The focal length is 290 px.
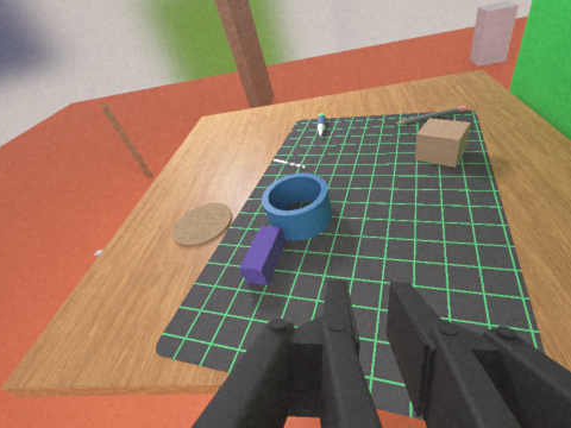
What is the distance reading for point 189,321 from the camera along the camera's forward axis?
35.7 centimetres

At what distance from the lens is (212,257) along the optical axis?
42.8 centimetres

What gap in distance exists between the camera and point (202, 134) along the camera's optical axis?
0.770m

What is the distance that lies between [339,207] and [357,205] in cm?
2.7

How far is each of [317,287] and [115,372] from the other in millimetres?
233

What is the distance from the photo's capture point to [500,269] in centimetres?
30.1

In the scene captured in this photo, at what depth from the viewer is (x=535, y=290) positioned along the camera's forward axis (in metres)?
0.275

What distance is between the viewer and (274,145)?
2.094ft

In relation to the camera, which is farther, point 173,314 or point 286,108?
point 286,108

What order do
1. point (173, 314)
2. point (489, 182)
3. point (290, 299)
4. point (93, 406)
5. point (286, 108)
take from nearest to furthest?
point (290, 299)
point (173, 314)
point (489, 182)
point (286, 108)
point (93, 406)

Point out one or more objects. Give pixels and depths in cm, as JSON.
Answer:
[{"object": "block", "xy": [263, 256], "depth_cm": 36.1}, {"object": "box", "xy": [441, 142], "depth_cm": 43.0}, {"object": "pencil", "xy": [432, 115], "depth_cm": 56.2}, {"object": "marker", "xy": [321, 123], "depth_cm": 62.6}, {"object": "coaster", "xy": [202, 225], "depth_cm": 48.3}]

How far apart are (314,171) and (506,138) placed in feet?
1.082

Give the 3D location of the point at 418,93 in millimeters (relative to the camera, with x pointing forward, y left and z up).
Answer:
(669, -315, 285)

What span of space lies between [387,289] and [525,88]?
0.686m

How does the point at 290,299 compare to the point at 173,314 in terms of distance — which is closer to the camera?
the point at 290,299

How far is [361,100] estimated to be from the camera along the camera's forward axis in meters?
0.711

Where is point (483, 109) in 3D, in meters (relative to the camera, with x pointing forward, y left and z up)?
(0.548, -0.393, 0.206)

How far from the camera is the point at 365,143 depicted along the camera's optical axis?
1.829 feet
